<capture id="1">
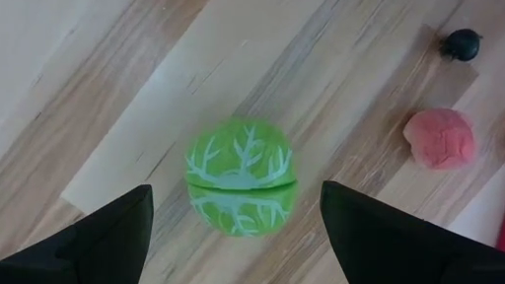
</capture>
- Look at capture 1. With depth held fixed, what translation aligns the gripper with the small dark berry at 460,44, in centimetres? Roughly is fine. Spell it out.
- right by eleven centimetres, up by five centimetres
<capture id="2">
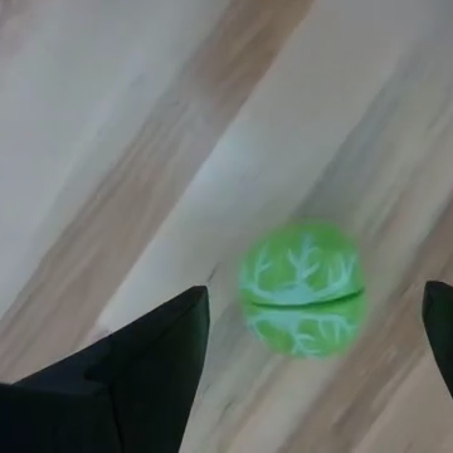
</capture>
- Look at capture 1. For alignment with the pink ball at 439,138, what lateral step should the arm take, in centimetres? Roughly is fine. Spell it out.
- right by ten centimetres
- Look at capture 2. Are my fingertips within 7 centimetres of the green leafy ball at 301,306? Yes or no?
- yes
